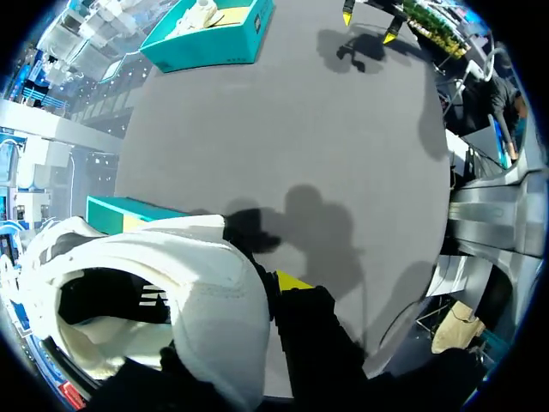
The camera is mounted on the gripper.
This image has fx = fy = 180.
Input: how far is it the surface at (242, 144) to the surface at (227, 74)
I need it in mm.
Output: Approximately 213 mm.
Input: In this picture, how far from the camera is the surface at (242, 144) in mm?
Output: Approximately 370 mm.
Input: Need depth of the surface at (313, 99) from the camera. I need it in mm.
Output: Approximately 355 mm.
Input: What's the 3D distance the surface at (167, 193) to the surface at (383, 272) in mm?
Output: Approximately 547 mm.
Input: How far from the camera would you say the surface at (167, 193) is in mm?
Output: Approximately 385 mm.
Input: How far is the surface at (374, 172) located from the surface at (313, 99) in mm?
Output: Approximately 214 mm.
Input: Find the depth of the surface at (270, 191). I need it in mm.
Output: Approximately 367 mm.
